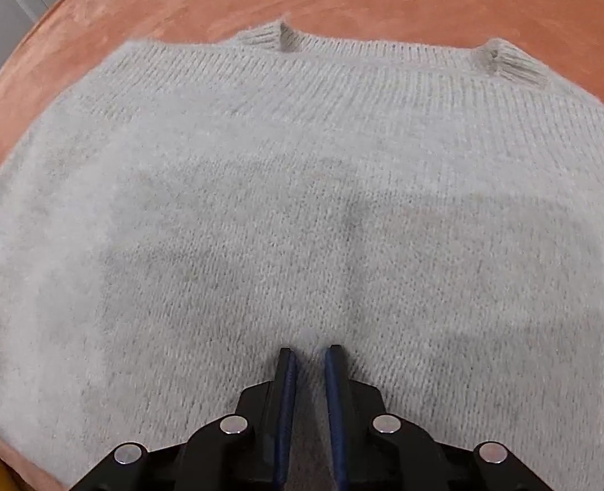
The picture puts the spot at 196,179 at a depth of 6 inches.
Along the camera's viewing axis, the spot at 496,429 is 4 inches out.
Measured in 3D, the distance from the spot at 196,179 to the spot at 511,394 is 6 inches.
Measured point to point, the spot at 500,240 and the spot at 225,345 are 4 inches apart.
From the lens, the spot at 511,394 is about 4 inches away.
